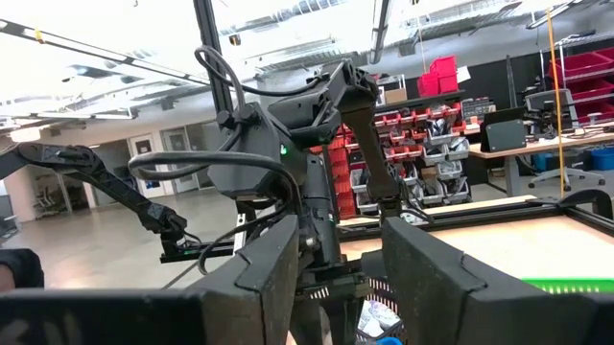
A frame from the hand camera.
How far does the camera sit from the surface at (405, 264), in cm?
8.2 centimetres
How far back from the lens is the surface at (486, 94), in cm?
403.6 centimetres
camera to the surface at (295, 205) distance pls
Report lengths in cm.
25.2 centimetres
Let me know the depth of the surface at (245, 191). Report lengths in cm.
24.3 centimetres
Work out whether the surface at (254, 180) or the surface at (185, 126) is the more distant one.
The surface at (185, 126)
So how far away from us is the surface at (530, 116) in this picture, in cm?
250.4 centimetres
